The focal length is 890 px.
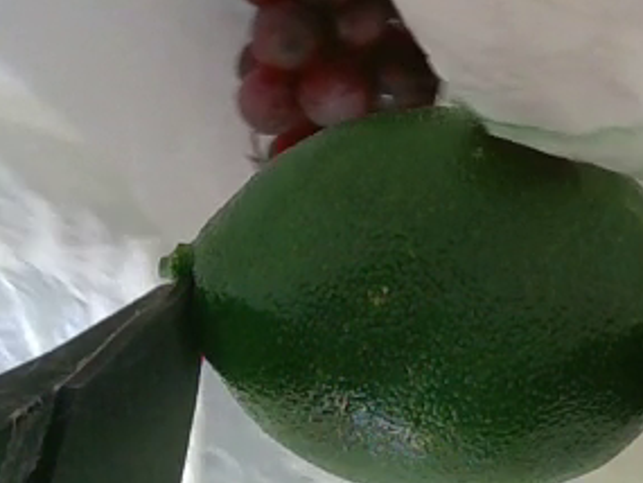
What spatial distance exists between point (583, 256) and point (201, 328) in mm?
59

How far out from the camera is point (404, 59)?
0.255 metres

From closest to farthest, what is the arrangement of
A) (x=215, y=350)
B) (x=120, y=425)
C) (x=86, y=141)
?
(x=120, y=425), (x=215, y=350), (x=86, y=141)

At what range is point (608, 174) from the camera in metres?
0.139

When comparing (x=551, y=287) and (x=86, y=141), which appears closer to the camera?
(x=551, y=287)

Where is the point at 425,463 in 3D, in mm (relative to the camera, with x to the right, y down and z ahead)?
(15, 32, 127)

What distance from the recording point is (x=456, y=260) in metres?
0.123

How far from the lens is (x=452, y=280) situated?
122 mm

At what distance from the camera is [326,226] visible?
13.0 cm

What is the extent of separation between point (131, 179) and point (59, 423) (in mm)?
263

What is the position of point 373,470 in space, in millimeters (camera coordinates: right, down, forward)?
(8, 34, 133)

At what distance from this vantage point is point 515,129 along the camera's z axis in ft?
0.451

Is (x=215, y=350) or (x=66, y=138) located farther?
(x=66, y=138)

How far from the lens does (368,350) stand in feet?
0.406

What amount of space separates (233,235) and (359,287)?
0.024m

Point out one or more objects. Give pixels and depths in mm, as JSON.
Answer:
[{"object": "green avocado", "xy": [436, 299], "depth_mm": 122}]

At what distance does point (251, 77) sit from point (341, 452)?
156 millimetres

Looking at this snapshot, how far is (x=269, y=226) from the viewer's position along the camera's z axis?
0.442 feet
